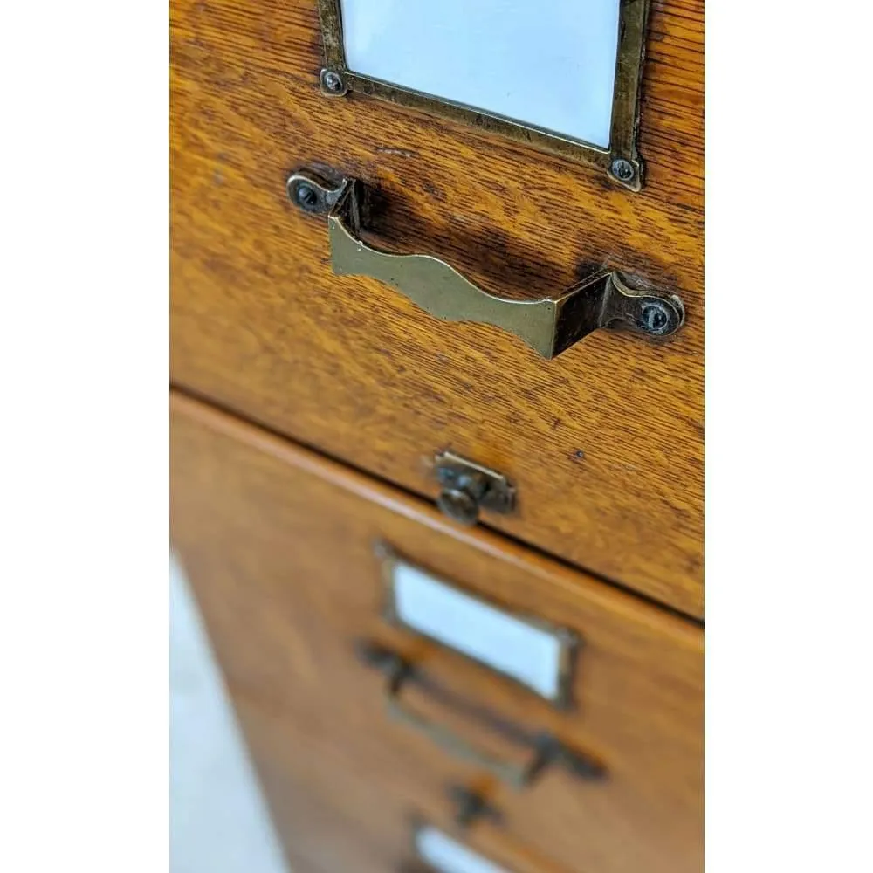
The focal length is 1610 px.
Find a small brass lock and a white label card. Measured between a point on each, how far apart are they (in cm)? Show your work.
Small brass lock: pixel (470, 489), depth ~ 50.3 cm
White label card: pixel (478, 630), depth ~ 56.5 cm
Difference across the image ~ 5.2 cm
Depth difference = 56.5 - 50.3 = 6.2 cm
Total distance = sqrt(difference across the image**2 + depth difference**2) = sqrt(5.2**2 + 6.2**2) = 8.1 cm
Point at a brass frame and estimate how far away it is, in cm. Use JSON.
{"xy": [533, 622], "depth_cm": 53.8}
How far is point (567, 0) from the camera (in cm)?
37.9
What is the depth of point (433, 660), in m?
0.61
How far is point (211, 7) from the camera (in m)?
0.44
